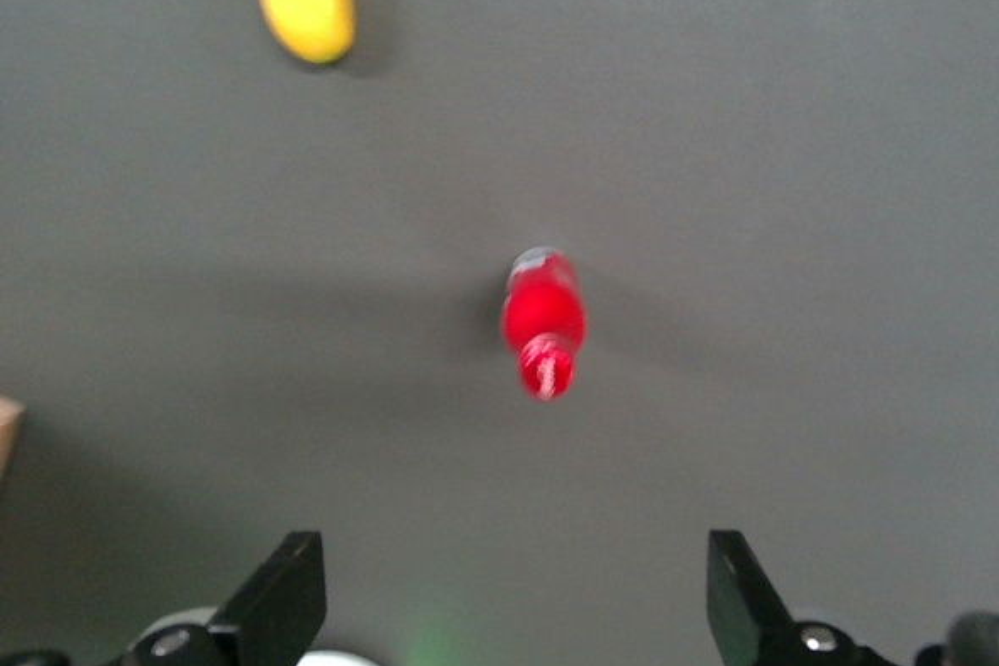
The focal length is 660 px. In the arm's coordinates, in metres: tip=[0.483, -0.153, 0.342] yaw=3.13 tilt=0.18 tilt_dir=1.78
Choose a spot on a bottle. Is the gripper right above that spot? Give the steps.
Bottle: pixel (544, 317)
Going straight down, the gripper lands at: (518, 251)
Gap right in the image ≈ 0.015 m
Gap up in the image ≈ -0.010 m
Image right, in the arm's axes = (cos(yaw), sin(yaw)) = (cos(3.13), sin(3.13)) = (-1.000, 0.012)
Image up, in the arm's axes = (-sin(yaw), cos(yaw)) = (-0.012, -1.000)
Move = gap right × image right + gap up × image up = 0.015 × (-1.000, 0.012) + (-0.010) × (-0.012, -1.000) = (-0.015, 0.010) m
Target = tip + move = (0.483, -0.153) + (-0.015, 0.010) = (0.468, -0.143) m
Length of the move = √((-0.015)² + 0.010²) = 0.018 m
Lined up (within 0.02 m)? 0.018 < 0.02, so yes
